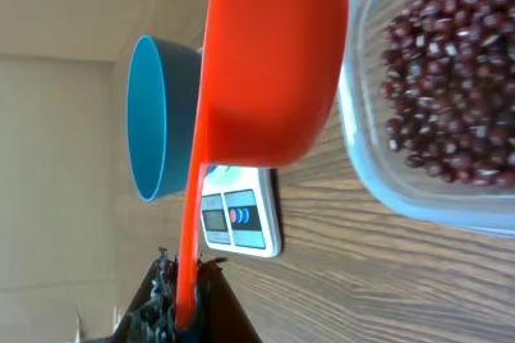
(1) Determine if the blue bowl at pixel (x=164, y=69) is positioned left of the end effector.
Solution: Yes.
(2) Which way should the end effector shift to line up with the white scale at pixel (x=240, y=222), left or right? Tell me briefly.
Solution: Pretty sure it's right.
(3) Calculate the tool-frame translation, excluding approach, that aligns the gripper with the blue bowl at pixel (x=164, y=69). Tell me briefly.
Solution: Shift 2.9 cm to the left and 3.0 cm down.
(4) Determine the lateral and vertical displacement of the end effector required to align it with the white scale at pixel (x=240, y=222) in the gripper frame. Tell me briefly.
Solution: You'd move 4.2 cm to the right and 18.0 cm down.
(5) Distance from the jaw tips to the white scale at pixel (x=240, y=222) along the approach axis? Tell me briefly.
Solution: About 26.2 cm, forward only.
